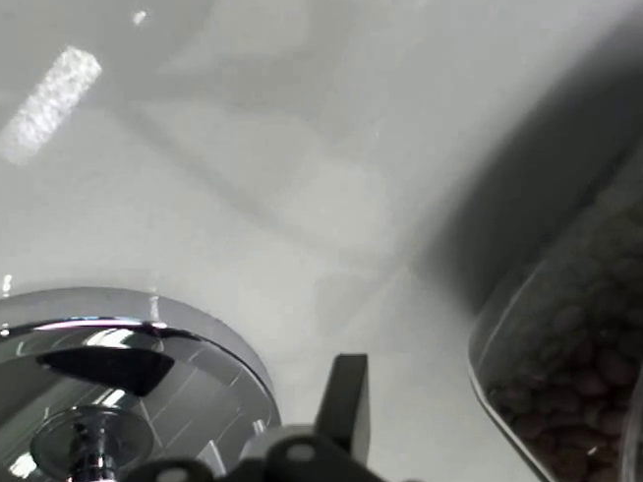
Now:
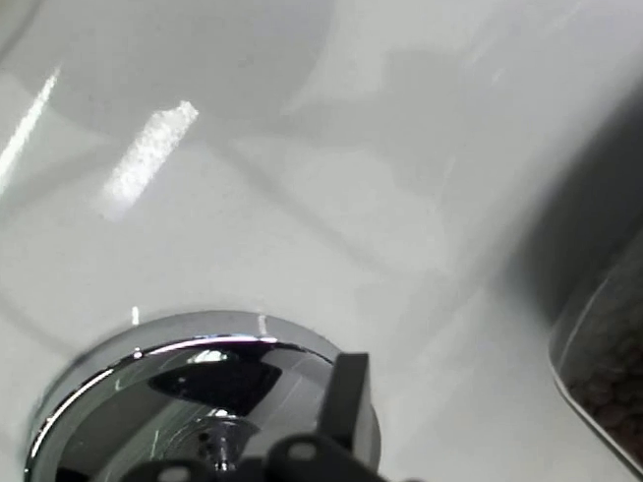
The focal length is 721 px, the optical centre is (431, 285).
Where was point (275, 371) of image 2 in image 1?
[167, 360]
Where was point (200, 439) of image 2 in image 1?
[75, 429]
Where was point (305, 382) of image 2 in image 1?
[200, 374]
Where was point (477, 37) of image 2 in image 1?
out of view
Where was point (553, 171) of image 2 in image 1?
[484, 150]
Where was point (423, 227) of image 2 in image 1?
[338, 204]
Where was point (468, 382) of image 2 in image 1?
[384, 371]
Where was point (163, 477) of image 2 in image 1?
on the gripper
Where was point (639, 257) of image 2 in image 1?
[570, 252]
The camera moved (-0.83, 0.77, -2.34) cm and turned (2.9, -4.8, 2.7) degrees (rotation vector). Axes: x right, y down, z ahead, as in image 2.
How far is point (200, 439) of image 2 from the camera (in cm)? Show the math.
Match in image 1: (75, 429)
Lens distortion: small
Without the rotation = (75, 429) rotated by (-2.9, 4.8, -2.7) degrees = (151, 476)
Shift in x = 151 - 200 = -49 px
Pixels from centre = 151 - 431 = -280 px
Depth = (focal length * move right - pixels from centre * move ahead) / shift = (721 * (-0.83) - (-280) * (-2.34)) / (-49) = (-598.43 - 655.2) / (-49) = -1253.63 / (-49) = 25.6 cm
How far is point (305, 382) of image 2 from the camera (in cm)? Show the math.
Match in image 1: (200, 374)
Lens distortion: small
Without the rotation = (200, 374) rotated by (-2.9, 4.8, -2.7) degrees = (269, 418)
Shift in x = 269 - 305 = -36 px
Pixels from centre = 269 - 431 = -162 px
Depth = (focal length * move right - pixels from centre * move ahead) / shift = (721 * (-0.83) - (-162) * (-2.34)) / (-36) = (-598.43 - 379.08) / (-36) = -977.51 / (-36) = 27.2 cm
